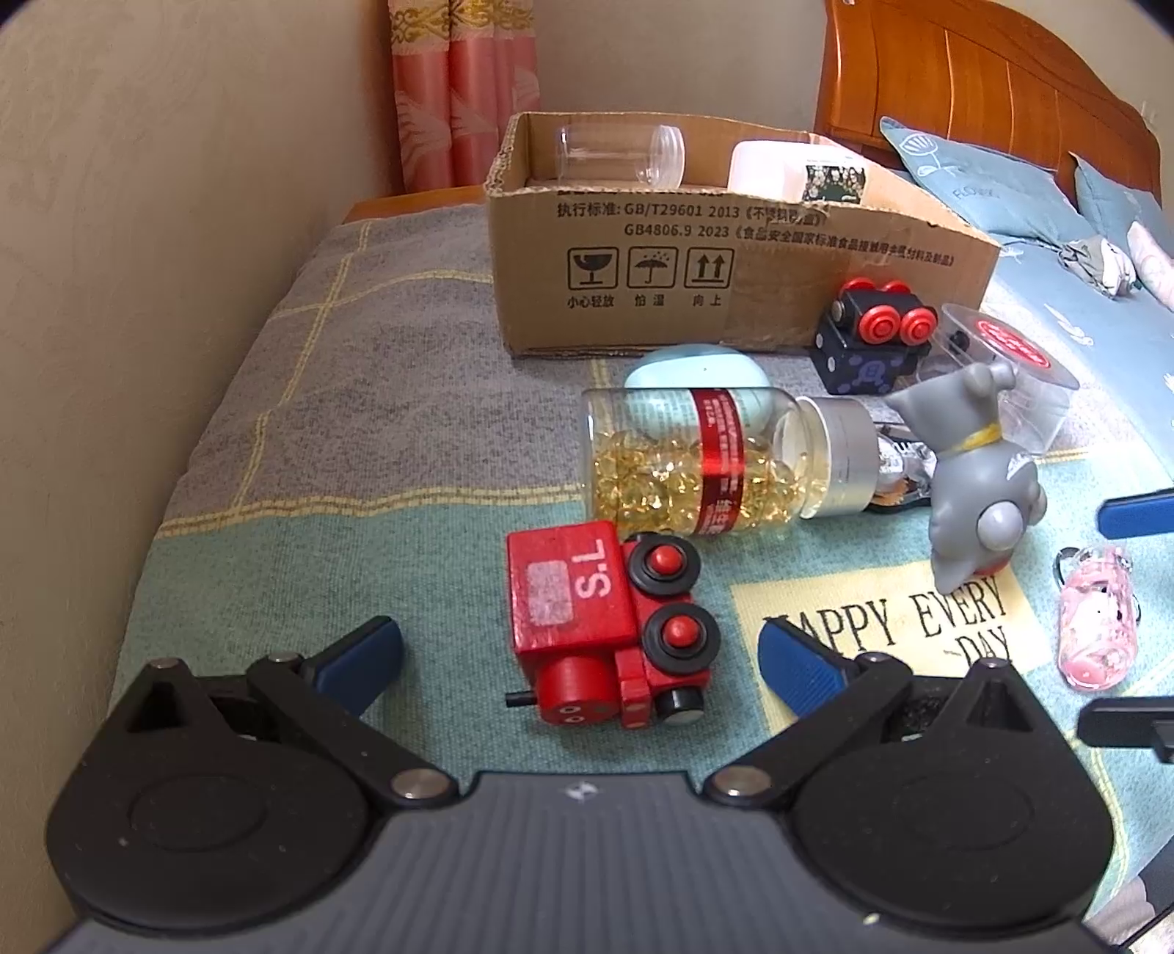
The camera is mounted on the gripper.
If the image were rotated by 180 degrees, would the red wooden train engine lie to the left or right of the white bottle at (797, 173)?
Right.
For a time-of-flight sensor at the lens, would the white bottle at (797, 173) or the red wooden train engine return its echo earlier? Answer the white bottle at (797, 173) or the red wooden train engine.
The red wooden train engine.
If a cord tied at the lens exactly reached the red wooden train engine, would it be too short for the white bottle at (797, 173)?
Yes.
